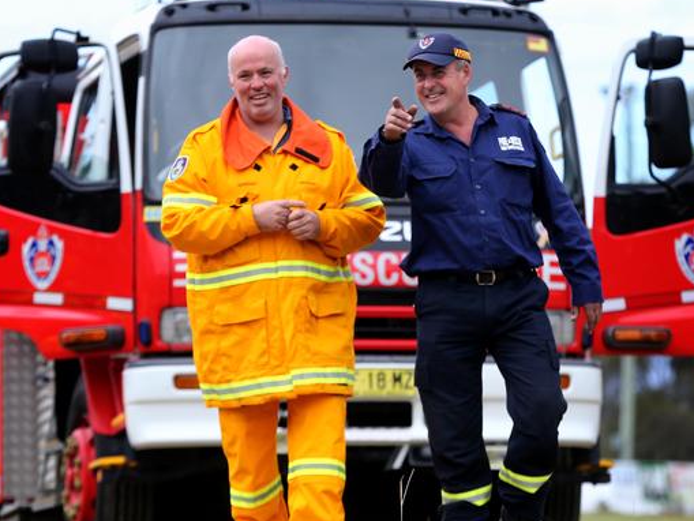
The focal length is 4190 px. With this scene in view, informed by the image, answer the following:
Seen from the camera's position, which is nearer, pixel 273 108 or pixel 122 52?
pixel 273 108

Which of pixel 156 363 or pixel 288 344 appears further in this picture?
pixel 156 363

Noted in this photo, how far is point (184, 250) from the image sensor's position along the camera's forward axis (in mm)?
14528

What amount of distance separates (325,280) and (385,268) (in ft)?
18.8

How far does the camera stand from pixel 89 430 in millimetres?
21644

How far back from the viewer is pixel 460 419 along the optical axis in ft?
48.3

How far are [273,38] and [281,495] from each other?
20.7 ft

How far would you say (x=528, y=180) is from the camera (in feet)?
48.6

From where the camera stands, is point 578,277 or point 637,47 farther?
point 637,47

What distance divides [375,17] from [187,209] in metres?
6.96

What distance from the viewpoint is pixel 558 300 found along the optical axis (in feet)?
68.0

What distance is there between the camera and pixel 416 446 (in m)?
20.6

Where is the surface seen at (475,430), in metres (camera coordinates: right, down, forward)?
(0.45, 0.60, 14.80)

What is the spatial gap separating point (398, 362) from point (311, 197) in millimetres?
5884

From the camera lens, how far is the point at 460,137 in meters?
14.7

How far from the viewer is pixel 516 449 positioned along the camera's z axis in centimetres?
1472

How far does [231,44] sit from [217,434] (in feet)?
6.66

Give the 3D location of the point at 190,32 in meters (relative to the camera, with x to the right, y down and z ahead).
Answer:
(-0.78, -1.13, 20.77)

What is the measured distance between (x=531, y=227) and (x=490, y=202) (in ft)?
1.26

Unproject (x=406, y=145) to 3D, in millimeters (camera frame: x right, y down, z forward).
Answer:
(211, -405, 14743)

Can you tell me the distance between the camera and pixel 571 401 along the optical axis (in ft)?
68.4
